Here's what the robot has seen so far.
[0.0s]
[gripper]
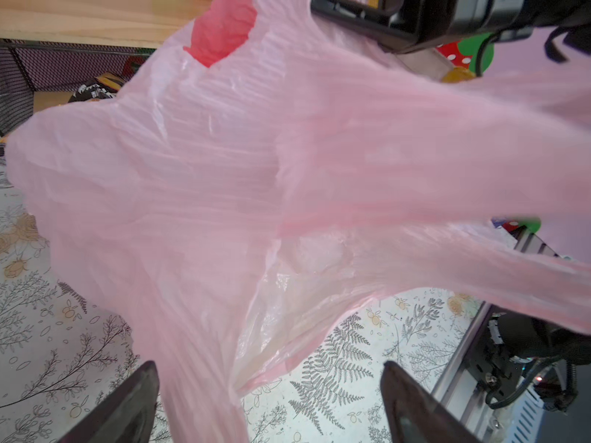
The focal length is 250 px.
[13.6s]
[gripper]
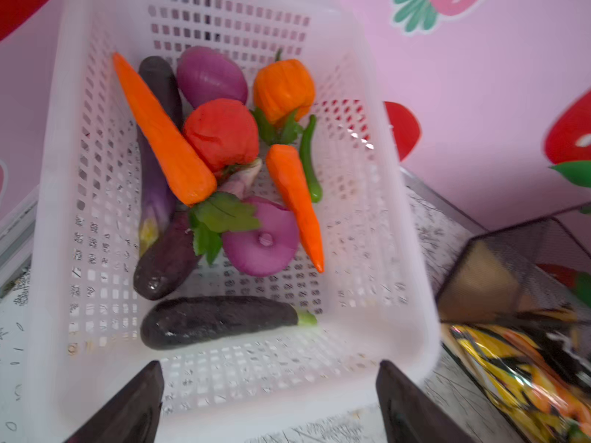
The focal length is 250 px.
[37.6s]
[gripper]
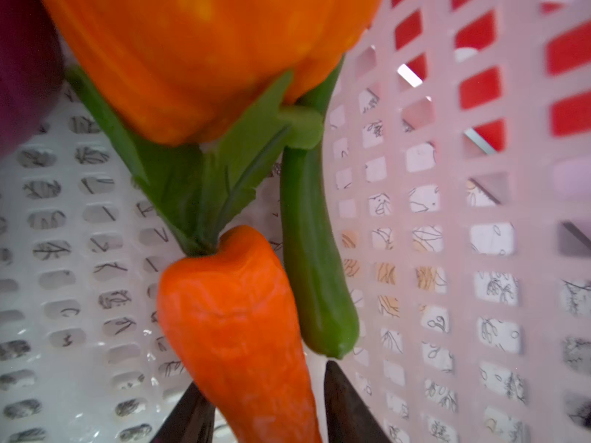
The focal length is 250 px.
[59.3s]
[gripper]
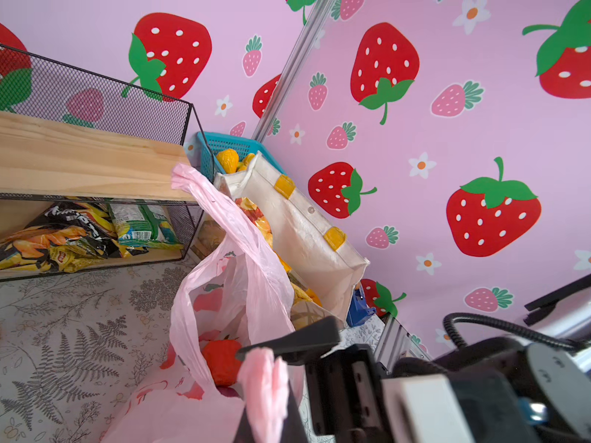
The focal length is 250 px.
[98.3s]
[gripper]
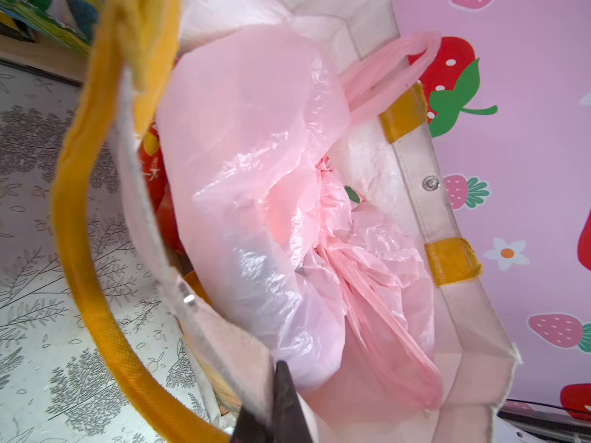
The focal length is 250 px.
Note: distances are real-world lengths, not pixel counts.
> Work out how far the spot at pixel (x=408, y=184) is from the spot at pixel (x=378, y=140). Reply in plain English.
Straight-line distance, the spot at pixel (x=408, y=184) to the spot at pixel (x=378, y=140): 2.0 inches.
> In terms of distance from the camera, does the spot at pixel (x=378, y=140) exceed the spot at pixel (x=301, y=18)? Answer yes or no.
Yes
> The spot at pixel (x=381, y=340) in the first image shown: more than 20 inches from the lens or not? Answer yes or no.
No
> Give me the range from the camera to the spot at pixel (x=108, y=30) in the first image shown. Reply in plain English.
Seen from the camera, the spot at pixel (x=108, y=30) in the first image shown lies at a depth of 10.0 inches.
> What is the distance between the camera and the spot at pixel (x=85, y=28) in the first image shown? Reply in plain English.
The z-distance from the camera to the spot at pixel (x=85, y=28) in the first image shown is 9.6 inches.
